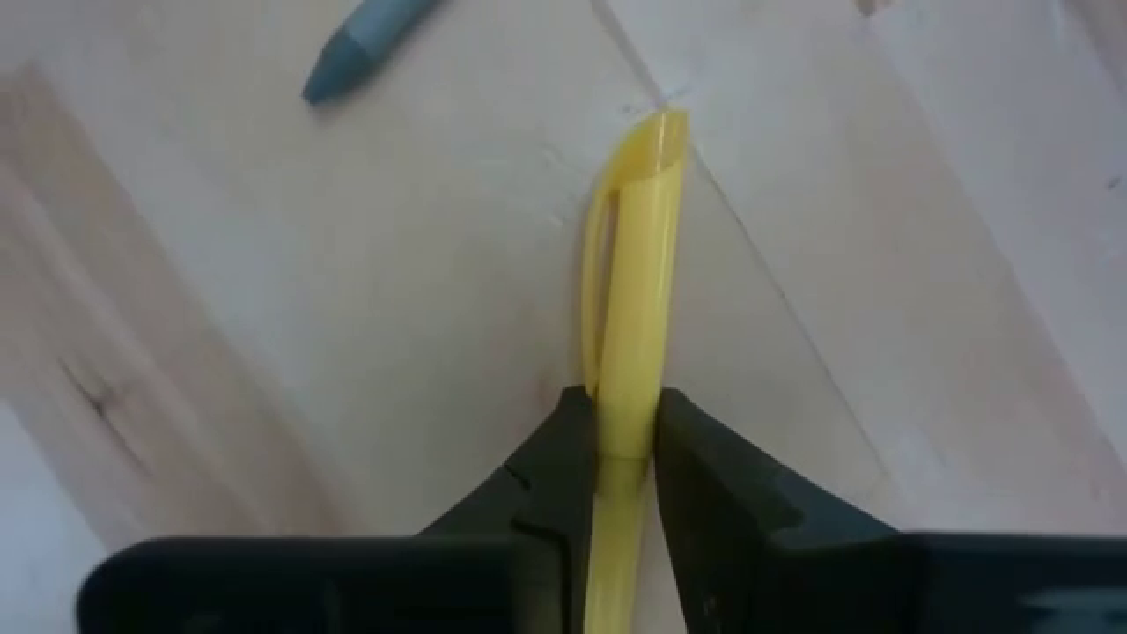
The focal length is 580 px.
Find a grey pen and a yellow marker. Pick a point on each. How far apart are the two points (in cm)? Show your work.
Grey pen: pixel (358, 50), depth ≈ 8.6 cm
Yellow marker: pixel (624, 361), depth ≈ 9.0 cm
Gap in the image plane ≈ 6.2 cm
Depth gap = 9.0 - 8.6 = 0.4 cm
Straight-line distance = √(gap in the image plane² + depth gap²) = √(6.2² + 0.4²) = 6.2 cm
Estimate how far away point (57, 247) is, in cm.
8.5
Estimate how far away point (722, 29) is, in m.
0.09
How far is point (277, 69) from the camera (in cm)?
8.6
